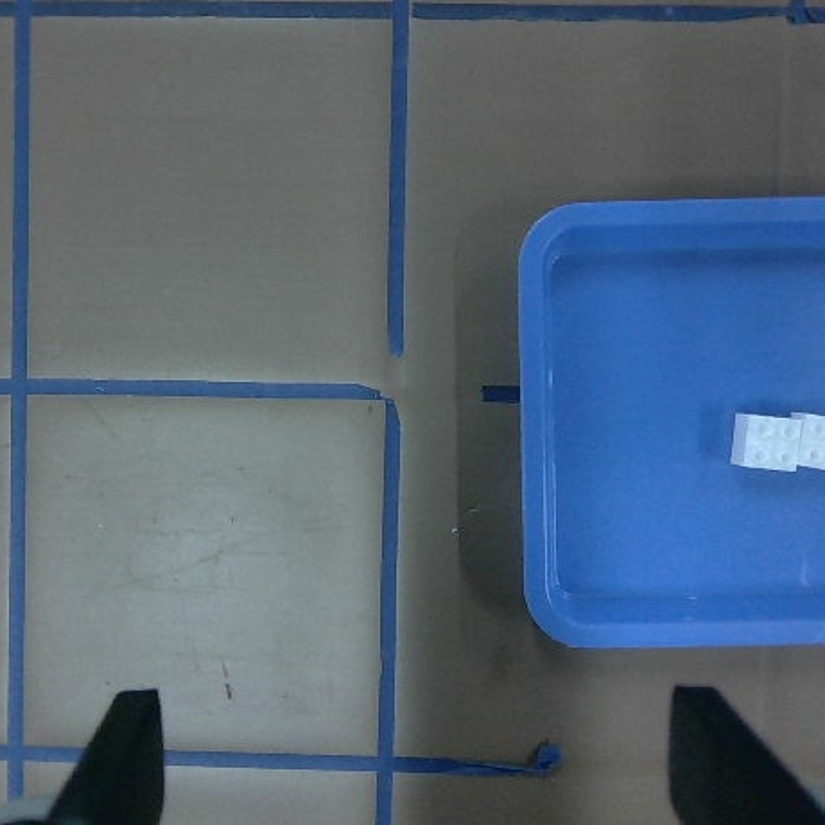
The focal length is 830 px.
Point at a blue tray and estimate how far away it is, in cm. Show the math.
Position in the image: (680, 314)
Edge pixels: (722, 201), (722, 644)
Span in pixels = 644 - 201 = 443 px
Physical span ≈ 26.5 cm
Depth = focal length · physical span / span in pixels = 830 · 26.5 / 443 = 49.7 cm
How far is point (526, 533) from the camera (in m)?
0.50
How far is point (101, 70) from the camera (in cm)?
53.4
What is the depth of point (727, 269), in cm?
52.4
